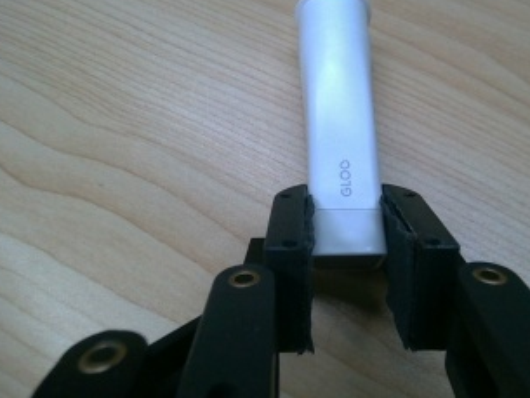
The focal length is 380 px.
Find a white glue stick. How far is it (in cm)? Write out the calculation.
Pixel: (341, 129)
Edge pixels: (307, 123), (374, 118)
Size in pixels = √((374 − 307)² + (123 − 118)²) = 67 px
Real size ≈ 1.6 cm
Depth = focal length × real size / size in pixels = 380 × 1.6 / 67 = 9.1 cm
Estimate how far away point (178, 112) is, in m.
0.13
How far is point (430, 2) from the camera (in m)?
0.16
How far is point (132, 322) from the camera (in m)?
0.10
